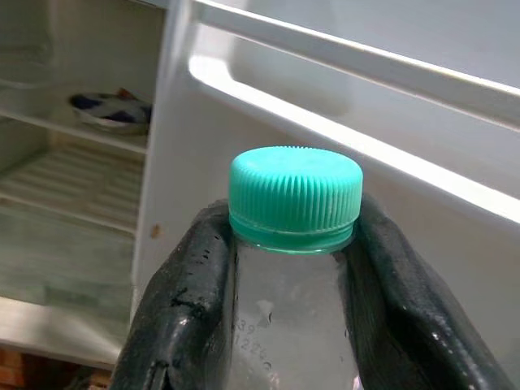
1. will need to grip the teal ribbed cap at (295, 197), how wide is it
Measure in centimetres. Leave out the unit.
2.9
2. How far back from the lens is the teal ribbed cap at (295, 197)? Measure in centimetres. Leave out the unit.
6.5
